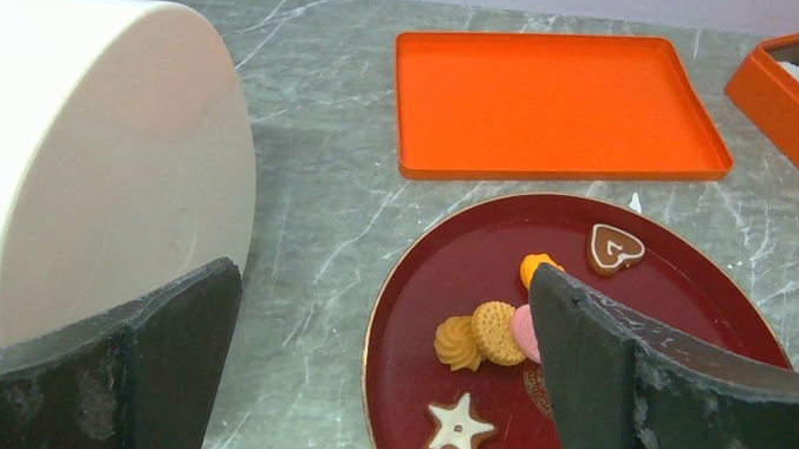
To drag the heart toward the middle of the image, which side of it do you hold, right or left?
Answer:
left
If the heart started tipping sideways toward the star, which side of the heart, right or left as the camera sees it, would need a brace?
Answer:
left
